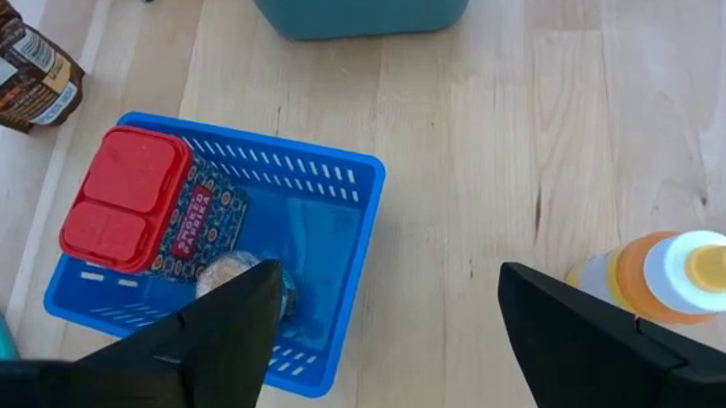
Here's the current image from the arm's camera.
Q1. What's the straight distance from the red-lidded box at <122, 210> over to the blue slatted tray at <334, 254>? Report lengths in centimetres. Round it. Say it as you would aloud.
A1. twelve centimetres

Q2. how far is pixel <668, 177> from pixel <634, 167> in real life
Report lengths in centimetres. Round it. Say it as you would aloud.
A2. two centimetres

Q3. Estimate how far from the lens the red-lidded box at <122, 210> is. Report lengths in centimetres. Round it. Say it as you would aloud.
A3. nineteen centimetres

